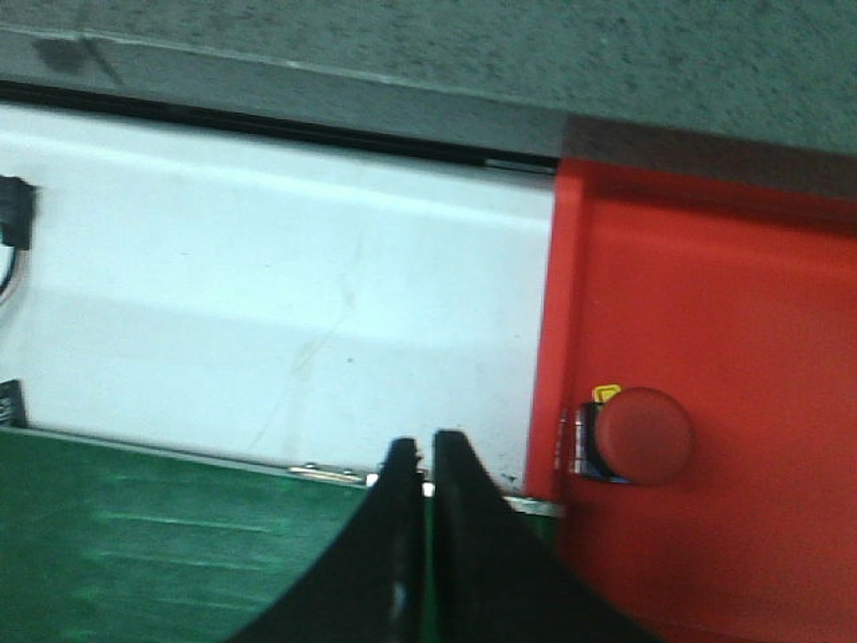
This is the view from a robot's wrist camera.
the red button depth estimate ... 25.8 cm.
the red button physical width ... 3.6 cm.
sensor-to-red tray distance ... 34.9 cm.
